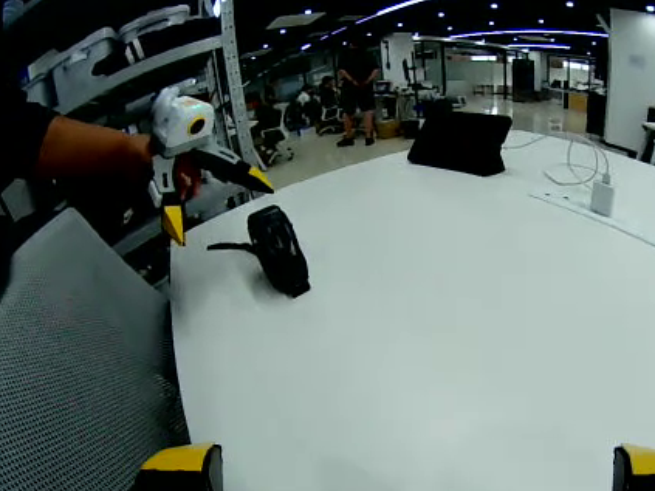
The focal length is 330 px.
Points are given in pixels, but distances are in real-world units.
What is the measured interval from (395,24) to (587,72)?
3802 mm

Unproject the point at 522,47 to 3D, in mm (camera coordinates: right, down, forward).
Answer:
(3502, -4230, 4902)

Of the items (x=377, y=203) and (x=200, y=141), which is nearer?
(x=200, y=141)

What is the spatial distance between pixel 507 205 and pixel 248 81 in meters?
6.616

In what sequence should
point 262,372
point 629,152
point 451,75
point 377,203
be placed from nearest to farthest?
point 262,372
point 377,203
point 629,152
point 451,75

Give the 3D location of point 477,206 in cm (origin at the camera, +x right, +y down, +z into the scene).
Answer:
(23.3, -6.7, 47.9)

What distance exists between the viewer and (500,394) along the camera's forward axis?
0.195m

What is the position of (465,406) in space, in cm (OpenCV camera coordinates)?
(9.4, 11.3, 19.6)

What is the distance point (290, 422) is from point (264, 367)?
6.8 centimetres

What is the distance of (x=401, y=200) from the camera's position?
1.819 ft

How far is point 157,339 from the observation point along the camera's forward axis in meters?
0.362

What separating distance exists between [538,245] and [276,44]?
22.732ft

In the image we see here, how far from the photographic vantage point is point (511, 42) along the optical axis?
501.7cm

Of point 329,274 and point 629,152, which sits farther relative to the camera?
point 629,152

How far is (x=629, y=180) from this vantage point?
1.687ft

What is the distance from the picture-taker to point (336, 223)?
1.705ft

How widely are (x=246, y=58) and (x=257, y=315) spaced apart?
6.847 meters

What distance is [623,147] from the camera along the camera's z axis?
343.6 centimetres

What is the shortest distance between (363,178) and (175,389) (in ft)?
1.813

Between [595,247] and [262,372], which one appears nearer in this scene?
[262,372]

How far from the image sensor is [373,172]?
74.0cm

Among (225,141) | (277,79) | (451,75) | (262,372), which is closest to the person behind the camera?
(262,372)

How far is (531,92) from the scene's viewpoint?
4882 mm
